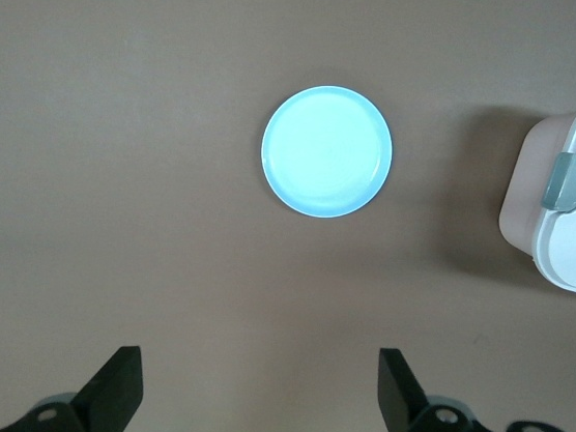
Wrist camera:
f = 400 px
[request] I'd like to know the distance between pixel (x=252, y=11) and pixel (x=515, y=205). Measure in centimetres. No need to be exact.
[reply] 46 centimetres
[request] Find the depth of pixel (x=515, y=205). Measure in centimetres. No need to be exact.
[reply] 56 centimetres
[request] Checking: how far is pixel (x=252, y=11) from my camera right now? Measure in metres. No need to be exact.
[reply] 0.56 metres
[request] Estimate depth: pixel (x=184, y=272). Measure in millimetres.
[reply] 626 millimetres
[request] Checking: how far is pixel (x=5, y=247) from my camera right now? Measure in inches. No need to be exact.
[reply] 24 inches
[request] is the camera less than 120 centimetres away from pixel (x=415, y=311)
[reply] yes
